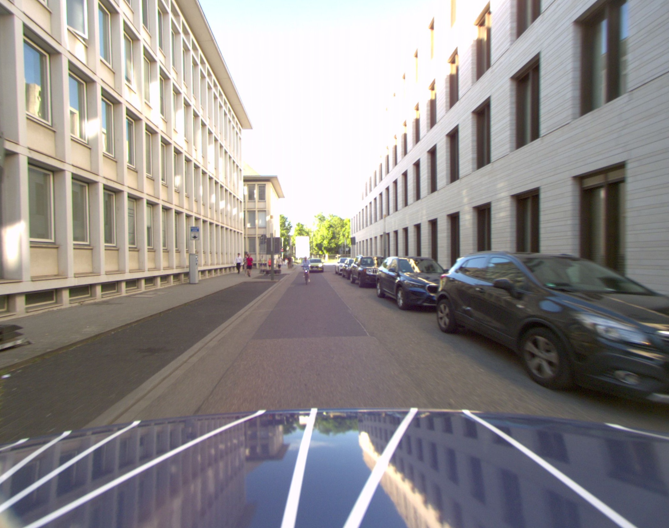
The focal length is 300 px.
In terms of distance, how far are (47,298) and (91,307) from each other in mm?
1303

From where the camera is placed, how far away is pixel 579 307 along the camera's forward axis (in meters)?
3.71

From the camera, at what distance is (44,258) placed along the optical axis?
7303 millimetres

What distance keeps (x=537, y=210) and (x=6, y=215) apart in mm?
14515

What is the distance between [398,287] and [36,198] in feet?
33.8

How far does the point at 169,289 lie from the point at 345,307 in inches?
357

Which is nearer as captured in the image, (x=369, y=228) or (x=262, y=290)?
(x=262, y=290)

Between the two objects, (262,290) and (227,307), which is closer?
(227,307)

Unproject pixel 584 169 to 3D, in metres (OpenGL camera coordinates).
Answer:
(6.26, 2.39, -7.89)

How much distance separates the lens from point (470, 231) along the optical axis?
1318 cm

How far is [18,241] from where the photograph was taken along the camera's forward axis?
6406mm

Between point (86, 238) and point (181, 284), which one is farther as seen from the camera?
point (181, 284)

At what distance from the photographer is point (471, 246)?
13.2m

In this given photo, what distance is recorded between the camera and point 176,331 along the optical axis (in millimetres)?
6725

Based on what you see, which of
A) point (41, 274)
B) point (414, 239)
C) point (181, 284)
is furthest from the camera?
point (414, 239)

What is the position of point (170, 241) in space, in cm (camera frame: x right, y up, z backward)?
(-817, 110, -1411)

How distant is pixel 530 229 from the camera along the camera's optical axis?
1063 centimetres

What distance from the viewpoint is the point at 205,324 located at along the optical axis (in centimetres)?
746

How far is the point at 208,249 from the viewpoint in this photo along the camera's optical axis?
1931cm

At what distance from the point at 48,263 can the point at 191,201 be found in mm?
9861

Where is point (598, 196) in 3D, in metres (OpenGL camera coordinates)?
(6.77, 1.74, -8.12)

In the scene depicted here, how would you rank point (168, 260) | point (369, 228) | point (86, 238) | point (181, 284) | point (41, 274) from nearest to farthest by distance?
point (41, 274) → point (86, 238) → point (168, 260) → point (181, 284) → point (369, 228)

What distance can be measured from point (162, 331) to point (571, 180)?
36.4 feet
